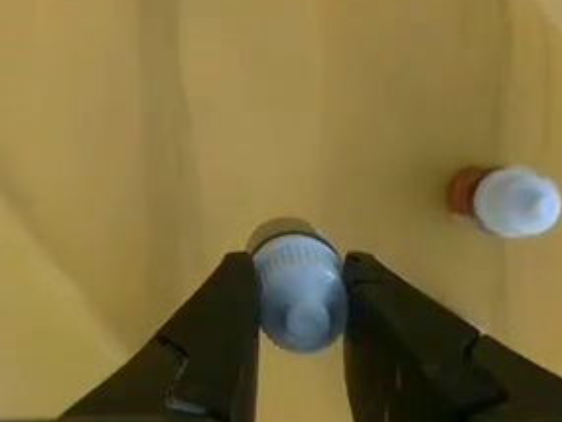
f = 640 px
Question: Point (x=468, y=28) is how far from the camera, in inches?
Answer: Approximately 7.9 inches

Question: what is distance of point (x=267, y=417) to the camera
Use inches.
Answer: Approximately 8.1 inches

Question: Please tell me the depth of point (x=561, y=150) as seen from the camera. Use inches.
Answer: Approximately 8.0 inches

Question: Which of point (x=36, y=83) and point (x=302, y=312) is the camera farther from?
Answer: Point (x=36, y=83)

